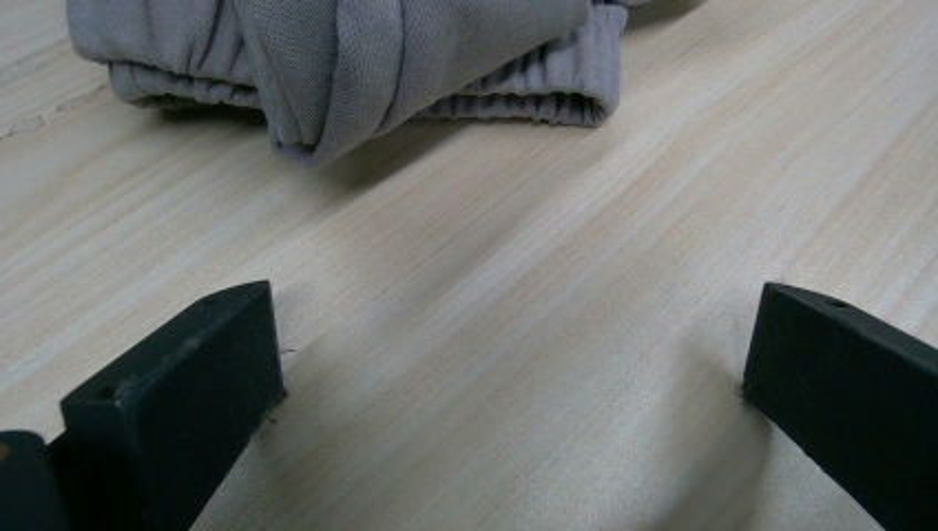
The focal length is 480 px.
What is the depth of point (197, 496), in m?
0.07
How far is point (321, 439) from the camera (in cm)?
9.3
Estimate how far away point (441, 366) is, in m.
0.10
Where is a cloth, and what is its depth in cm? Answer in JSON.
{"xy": [357, 67], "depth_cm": 7.8}
